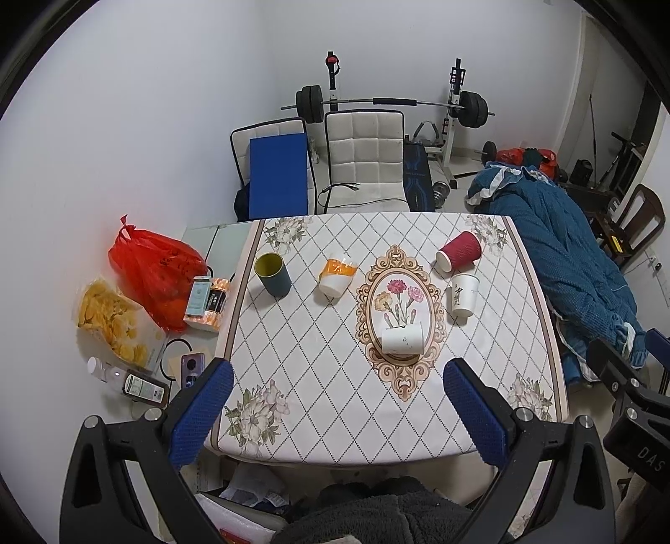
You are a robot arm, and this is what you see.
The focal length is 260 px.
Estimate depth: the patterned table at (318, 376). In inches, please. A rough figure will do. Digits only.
22

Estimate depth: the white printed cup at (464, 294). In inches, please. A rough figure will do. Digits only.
22

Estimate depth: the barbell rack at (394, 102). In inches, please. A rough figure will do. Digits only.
63

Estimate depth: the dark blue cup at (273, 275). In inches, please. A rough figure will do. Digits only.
25

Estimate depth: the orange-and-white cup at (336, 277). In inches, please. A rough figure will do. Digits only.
24

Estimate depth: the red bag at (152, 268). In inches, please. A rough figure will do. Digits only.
22

